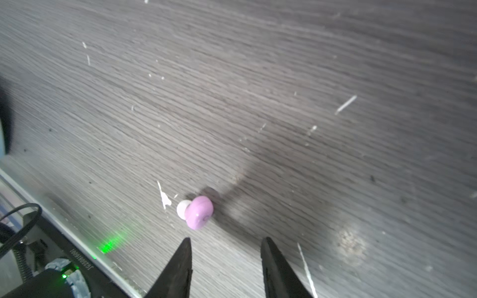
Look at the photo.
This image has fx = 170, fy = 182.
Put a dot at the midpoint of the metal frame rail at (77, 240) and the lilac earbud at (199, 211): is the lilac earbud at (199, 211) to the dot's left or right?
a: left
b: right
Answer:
b
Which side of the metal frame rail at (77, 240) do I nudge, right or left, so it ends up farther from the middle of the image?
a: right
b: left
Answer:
a
